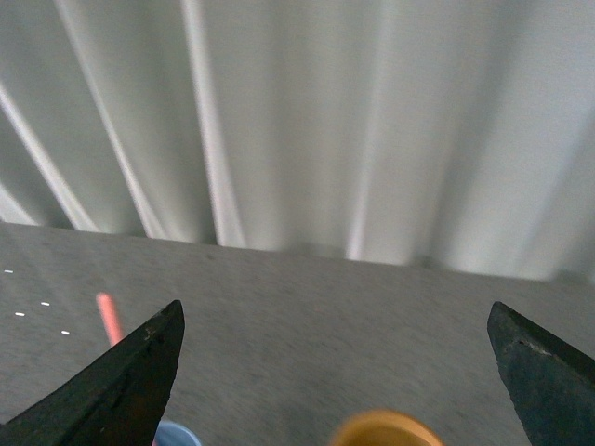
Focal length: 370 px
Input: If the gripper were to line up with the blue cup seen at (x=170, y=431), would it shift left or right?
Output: I'm going with left.
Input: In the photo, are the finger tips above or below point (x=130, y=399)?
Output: The finger tips appear above point (x=130, y=399) in the photo.
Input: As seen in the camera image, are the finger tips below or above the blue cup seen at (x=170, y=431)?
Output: In the camera image, the finger tips are above the blue cup seen at (x=170, y=431).
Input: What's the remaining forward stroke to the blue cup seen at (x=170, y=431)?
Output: 87mm ahead.
